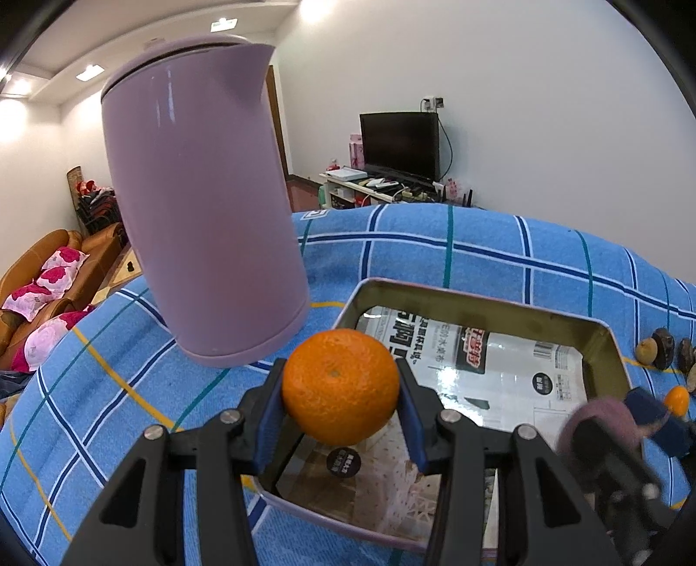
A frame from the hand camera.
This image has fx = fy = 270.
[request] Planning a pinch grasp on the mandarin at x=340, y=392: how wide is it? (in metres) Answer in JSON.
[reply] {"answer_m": 0.044}
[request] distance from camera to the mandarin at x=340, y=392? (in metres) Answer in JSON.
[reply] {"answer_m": 0.085}
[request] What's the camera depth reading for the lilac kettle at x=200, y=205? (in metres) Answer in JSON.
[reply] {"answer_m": 0.128}
